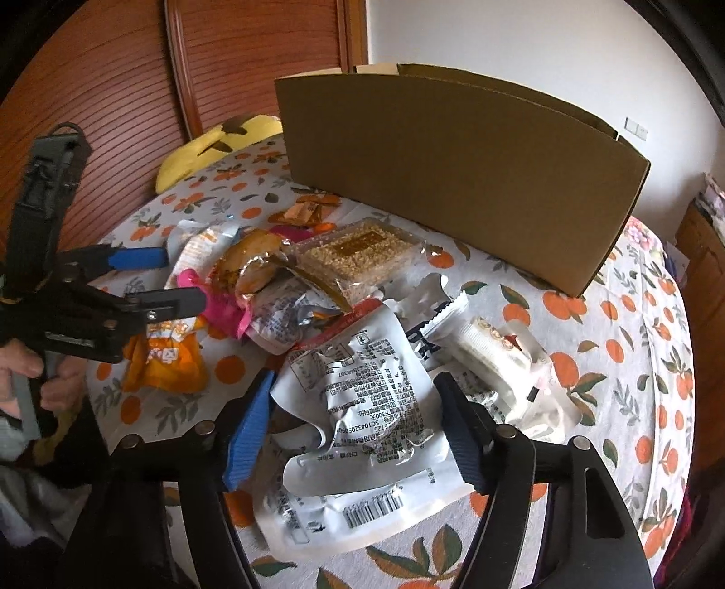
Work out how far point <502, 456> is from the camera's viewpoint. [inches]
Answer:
Around 2.4 inches.
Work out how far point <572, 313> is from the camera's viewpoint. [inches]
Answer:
Around 6.2 inches.
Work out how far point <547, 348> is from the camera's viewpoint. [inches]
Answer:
Around 5.6 inches.
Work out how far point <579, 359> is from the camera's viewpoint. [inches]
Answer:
Around 5.3 inches.
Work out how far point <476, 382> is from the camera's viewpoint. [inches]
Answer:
Around 4.6 inches.
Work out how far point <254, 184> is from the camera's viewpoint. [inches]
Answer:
Around 11.6 inches.
